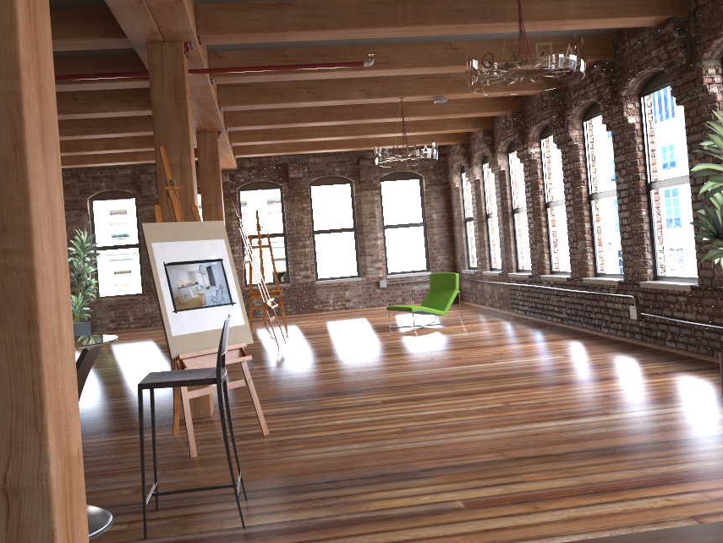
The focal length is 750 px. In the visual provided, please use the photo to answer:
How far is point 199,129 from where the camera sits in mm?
10228

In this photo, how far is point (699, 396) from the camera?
553cm

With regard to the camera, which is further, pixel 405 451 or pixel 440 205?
pixel 440 205

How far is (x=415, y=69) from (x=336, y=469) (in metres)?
4.84

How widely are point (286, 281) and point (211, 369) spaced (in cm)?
1171

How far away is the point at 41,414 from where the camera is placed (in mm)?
1757

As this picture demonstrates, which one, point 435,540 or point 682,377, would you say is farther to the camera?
point 682,377

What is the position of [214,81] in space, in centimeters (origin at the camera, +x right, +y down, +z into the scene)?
(-153, -197, 770)

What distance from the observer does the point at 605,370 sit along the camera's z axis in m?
6.85

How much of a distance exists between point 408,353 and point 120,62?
449cm

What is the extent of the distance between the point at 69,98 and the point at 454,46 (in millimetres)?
4532

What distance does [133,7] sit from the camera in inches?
204

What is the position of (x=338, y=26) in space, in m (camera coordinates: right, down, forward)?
(-0.19, -2.06, 6.22)

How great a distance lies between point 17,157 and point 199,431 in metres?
4.21

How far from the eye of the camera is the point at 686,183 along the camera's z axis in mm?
7288

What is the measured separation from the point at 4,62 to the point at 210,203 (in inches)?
347

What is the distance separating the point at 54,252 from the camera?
1.90 m

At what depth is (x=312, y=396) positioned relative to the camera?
22.0 feet

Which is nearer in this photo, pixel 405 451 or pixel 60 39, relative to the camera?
pixel 405 451

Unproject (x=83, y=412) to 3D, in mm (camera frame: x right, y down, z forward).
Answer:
(-2507, 1266, 6810)

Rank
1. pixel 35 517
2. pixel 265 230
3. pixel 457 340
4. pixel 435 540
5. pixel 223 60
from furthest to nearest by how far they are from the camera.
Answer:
pixel 265 230
pixel 457 340
pixel 223 60
pixel 435 540
pixel 35 517

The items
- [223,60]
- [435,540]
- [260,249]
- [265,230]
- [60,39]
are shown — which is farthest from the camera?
[265,230]

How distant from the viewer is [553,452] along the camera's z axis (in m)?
4.40
